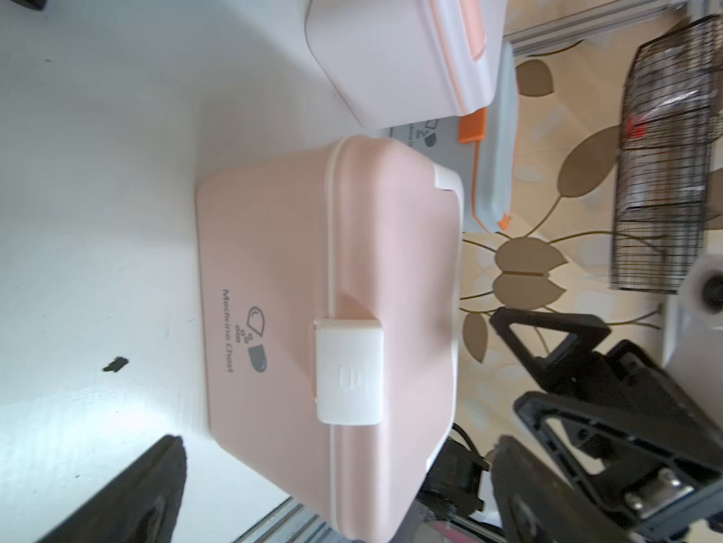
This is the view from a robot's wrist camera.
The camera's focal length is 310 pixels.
The additional distance from the camera to the spot at pixel [531, 167], beyond the spot at pixel [191, 172], is 50.3cm.
The additional distance from the camera to the spot at pixel [573, 50], beyond the spot at pixel [52, 105], is 53.5cm.
The additional distance from the camera to the spot at pixel [639, 113], beyond the spot at pixel [679, 414], is 33.2cm.
The camera is separated from the spot at pixel [49, 30] by 14.8cm.
The spot at pixel [49, 30] and the spot at pixel [531, 167] sit about 78.4cm from each other.
The estimated distance from the spot at pixel [191, 172] to the spot at pixel [679, 414] is 33.0cm.
The segment joining the spot at pixel [573, 50] and the spot at pixel [52, 105] has a length of 87.4cm.
